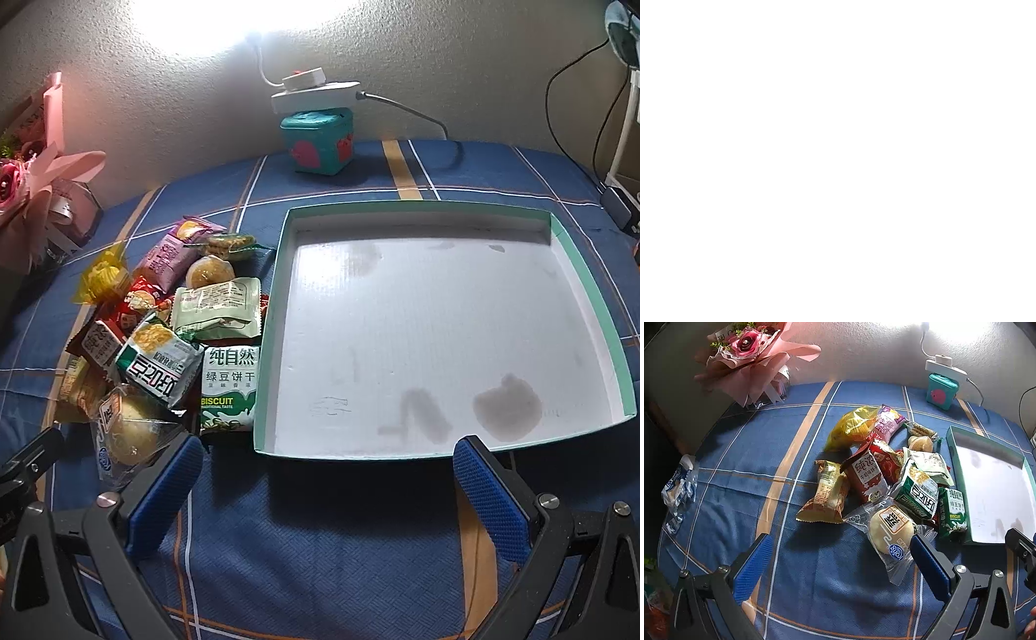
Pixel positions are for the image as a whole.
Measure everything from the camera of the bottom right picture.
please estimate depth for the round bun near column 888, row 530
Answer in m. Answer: 0.160m
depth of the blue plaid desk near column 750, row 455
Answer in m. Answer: 0.307m
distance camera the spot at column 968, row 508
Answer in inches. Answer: 6.8in
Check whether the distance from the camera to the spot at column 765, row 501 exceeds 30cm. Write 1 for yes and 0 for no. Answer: 0
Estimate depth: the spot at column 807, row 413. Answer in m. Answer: 0.360m
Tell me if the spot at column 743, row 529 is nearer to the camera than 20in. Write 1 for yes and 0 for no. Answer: 1
